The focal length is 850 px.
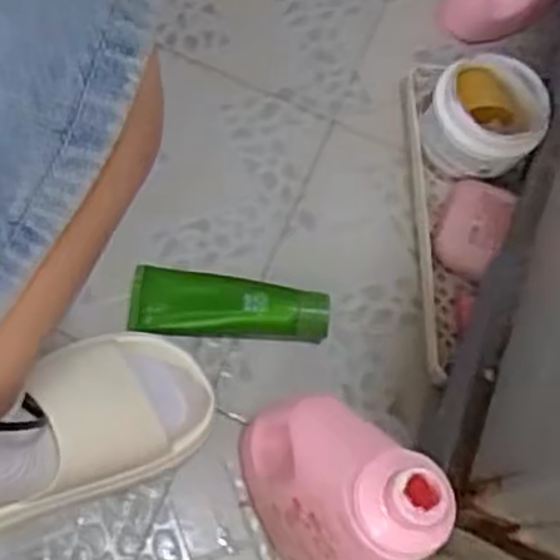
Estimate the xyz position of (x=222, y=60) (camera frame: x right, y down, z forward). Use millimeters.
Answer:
(-55, -214, 811)

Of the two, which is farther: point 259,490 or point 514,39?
point 514,39

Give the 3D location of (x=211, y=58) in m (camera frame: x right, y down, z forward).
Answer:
(-0.066, -0.217, 0.810)

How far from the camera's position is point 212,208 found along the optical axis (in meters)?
0.762

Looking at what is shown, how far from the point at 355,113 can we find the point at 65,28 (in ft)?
1.994

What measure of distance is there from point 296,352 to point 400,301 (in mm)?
103

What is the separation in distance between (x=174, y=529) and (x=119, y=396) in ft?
0.360

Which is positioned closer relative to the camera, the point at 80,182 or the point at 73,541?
the point at 80,182

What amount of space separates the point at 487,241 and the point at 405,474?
312 mm

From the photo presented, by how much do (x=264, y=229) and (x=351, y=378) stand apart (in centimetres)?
14.9

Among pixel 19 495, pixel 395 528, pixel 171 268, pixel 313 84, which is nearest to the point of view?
pixel 395 528

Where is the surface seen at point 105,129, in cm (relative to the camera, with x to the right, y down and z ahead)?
(-5.4, -4.6, 25.4)

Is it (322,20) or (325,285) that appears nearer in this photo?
(325,285)

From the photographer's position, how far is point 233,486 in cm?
68.8

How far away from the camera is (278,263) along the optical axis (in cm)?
75.9

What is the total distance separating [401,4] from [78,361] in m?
0.507

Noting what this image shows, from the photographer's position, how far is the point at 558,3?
886mm

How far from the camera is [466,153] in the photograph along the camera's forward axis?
771 millimetres

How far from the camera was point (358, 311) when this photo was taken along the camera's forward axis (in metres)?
0.753

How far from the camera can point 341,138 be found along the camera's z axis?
0.817 metres

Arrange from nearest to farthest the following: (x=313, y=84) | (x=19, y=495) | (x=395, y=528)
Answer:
(x=395, y=528) < (x=19, y=495) < (x=313, y=84)

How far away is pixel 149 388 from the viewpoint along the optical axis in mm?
646

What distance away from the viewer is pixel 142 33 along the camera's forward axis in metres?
0.253
